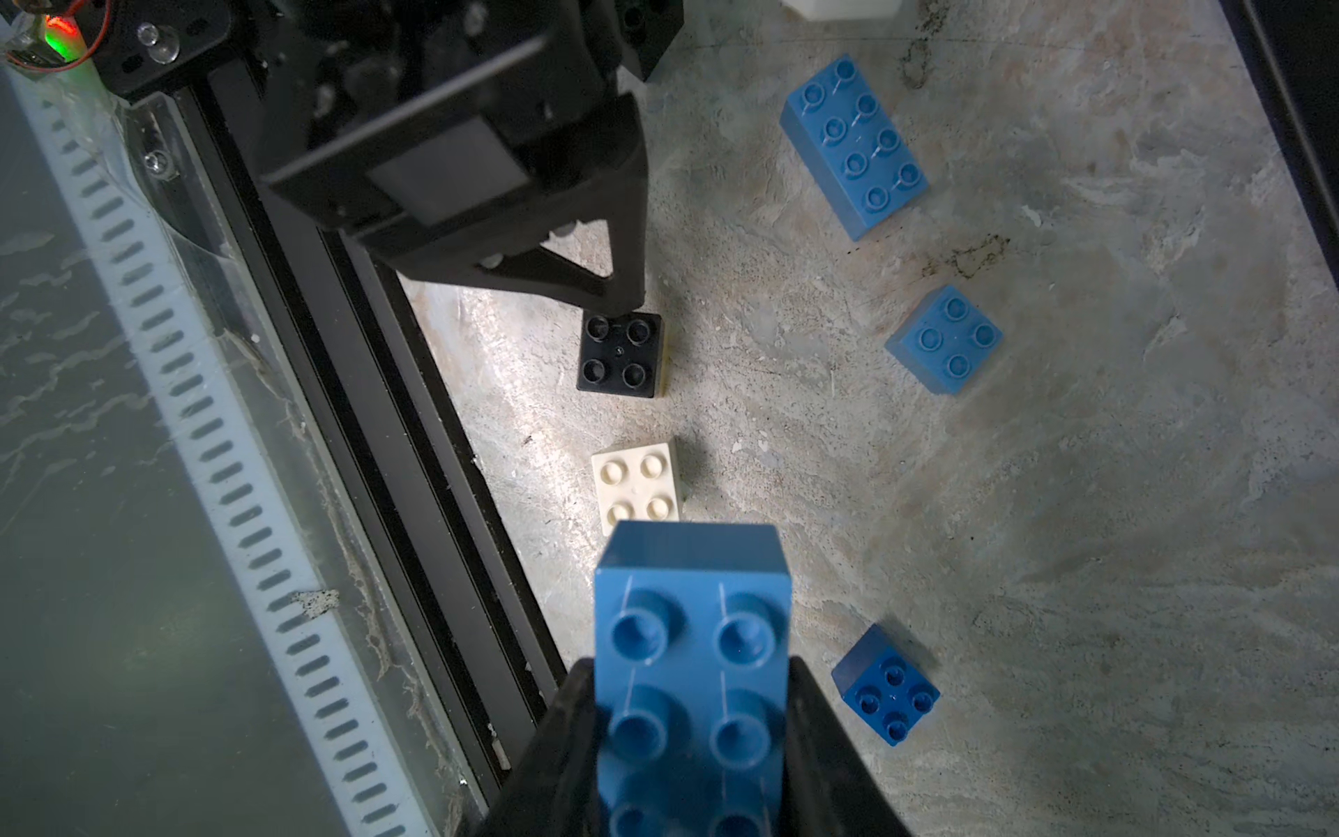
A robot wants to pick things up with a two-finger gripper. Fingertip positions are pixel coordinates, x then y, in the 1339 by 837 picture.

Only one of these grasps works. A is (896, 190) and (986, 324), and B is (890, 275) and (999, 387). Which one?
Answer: B

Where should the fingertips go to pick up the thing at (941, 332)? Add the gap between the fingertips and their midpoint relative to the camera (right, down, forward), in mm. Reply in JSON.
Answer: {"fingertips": [[889, 299], [982, 384]], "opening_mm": 55, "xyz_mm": [115, -30, 213]}

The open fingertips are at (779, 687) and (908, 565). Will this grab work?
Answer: No

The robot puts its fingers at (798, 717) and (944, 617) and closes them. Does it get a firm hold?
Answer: Yes

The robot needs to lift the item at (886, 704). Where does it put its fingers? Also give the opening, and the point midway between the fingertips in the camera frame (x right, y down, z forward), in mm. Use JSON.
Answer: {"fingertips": [[810, 690], [949, 672]], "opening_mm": 66, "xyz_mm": [94, 119, 224]}

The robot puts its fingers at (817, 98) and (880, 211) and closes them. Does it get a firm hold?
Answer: No

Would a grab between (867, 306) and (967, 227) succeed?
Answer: No

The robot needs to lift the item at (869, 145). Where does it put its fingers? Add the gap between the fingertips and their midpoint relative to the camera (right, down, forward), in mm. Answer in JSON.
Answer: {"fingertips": [[797, 194], [901, 115]], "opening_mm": 54, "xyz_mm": [74, -106, 208]}

